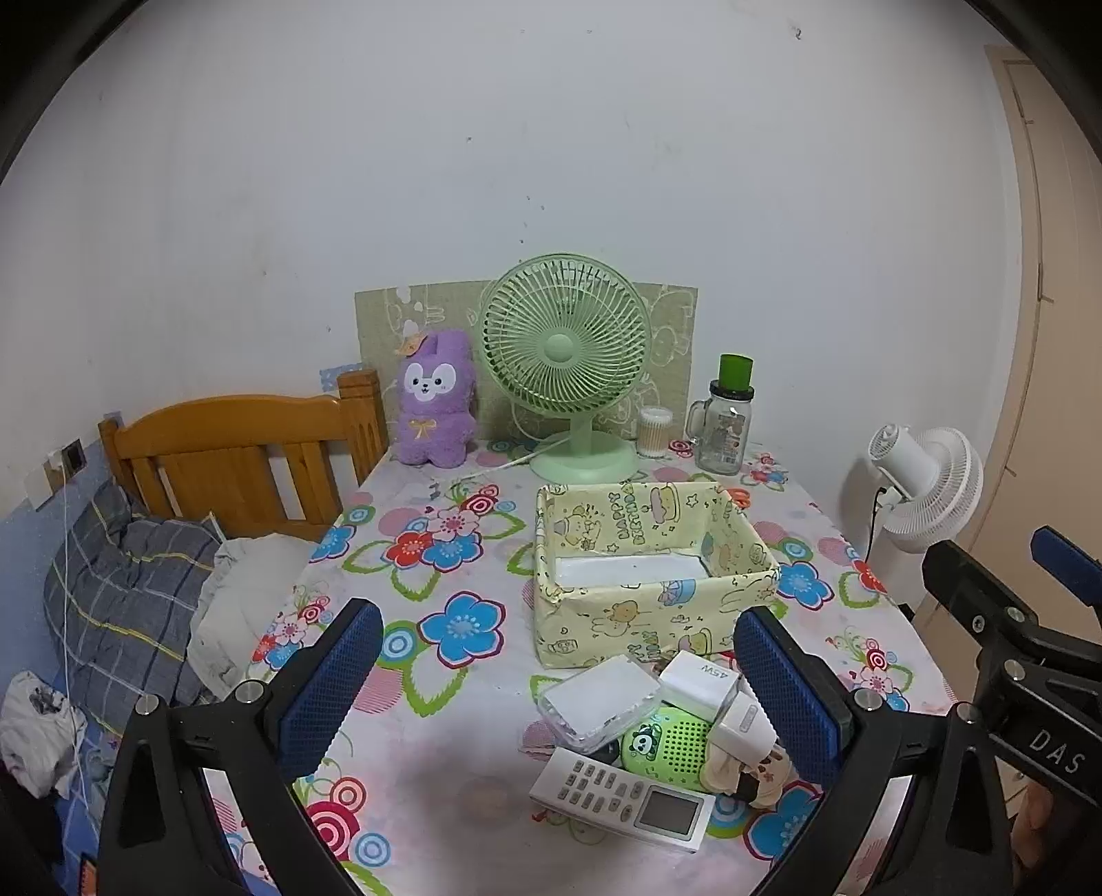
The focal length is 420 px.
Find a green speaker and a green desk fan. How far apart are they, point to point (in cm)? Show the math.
Green speaker: at (663, 748), depth ≈ 26.6 cm
Green desk fan: at (564, 331), depth ≈ 47.5 cm
Offset across the image ≈ 38.2 cm
Depth offset = 47.5 - 26.6 = 20.9 cm
Total distance = √(offset across the image² + depth offset²) = √(38.2² + 20.9²) = 43.5 cm
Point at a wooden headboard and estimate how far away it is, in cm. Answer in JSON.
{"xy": [208, 446], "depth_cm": 71.7}
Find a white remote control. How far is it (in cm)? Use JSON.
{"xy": [598, 795], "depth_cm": 22.6}
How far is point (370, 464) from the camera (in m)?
0.750
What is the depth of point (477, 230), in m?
0.602
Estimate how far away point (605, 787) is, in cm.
23.1
